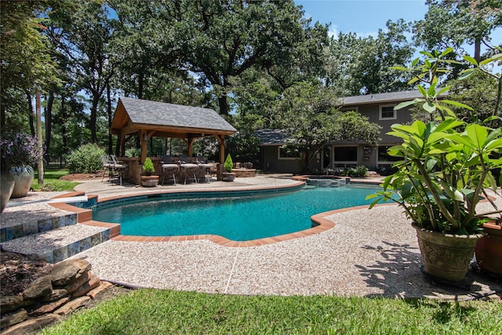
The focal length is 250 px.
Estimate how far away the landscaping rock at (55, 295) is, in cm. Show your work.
Opposite edges: (43, 300), (67, 290)
True size ≈ 23.1 cm
Apparent size = √((67 − 43)² + (300 − 290)²) = 26 px
Depth = focal length × true size / apparent size = 250 × 23.1 / 26 = 222.1 cm
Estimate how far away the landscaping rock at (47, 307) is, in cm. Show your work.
Opposite edges: (30, 313), (69, 299)
True size ≈ 36.5 cm
Apparent size = √((69 − 30)² + (313 − 299)²) = 41 px
Depth = focal length × true size / apparent size = 250 × 36.5 / 41 = 222.6 cm
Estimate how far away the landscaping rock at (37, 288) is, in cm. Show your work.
Opposite edges: (22, 293), (52, 284)
True size ≈ 27.1 cm
Apparent size = √((52 − 22)² + (293 − 284)²) = 31 px
Depth = focal length × true size / apparent size = 250 × 27.1 / 31 = 218.5 cm
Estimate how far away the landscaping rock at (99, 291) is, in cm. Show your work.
Opposite edges: (88, 296), (109, 282)
True size ≈ 26.2 cm
Apparent size = √((109 − 88)² + (296 − 282)²) = 25 px
Depth = focal length × true size / apparent size = 250 × 26.2 / 25 = 262.0 cm
